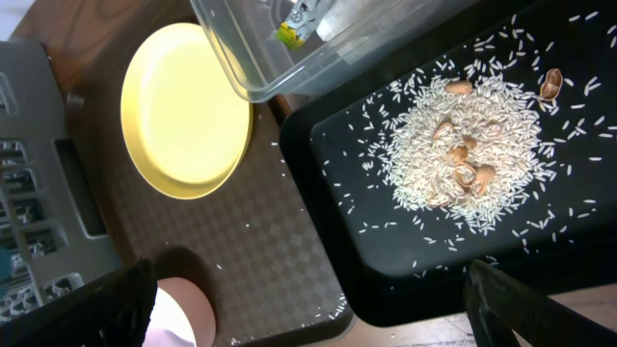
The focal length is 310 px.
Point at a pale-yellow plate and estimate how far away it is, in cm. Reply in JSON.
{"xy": [187, 117], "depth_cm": 35.0}
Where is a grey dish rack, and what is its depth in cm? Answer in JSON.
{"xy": [54, 239], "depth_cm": 37.9}
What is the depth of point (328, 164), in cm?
28.8
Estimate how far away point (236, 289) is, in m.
0.350
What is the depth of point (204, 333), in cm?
34.2
